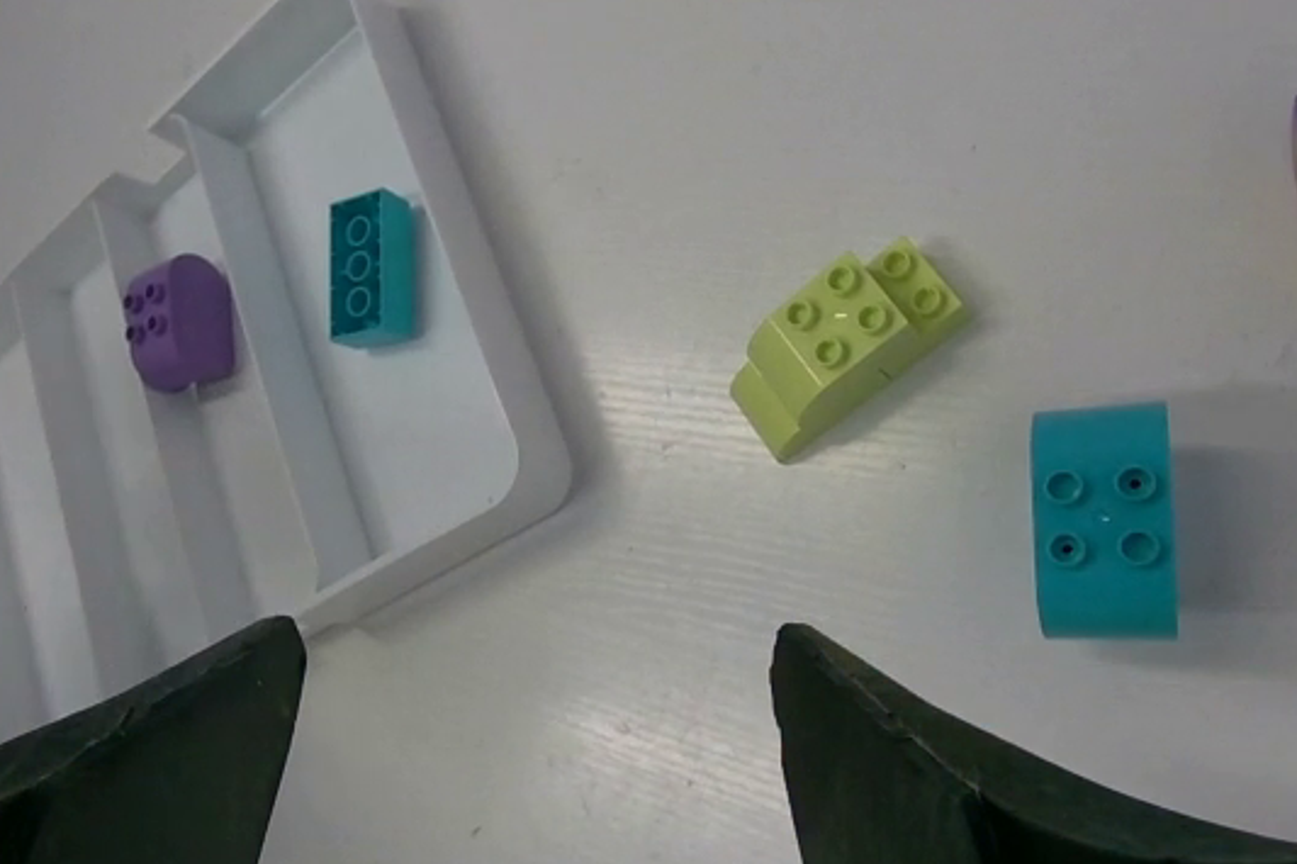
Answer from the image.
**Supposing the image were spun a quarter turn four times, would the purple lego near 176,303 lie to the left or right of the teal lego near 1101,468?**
left

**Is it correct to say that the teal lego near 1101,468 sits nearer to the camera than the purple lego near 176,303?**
yes

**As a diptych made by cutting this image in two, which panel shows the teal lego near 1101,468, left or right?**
right

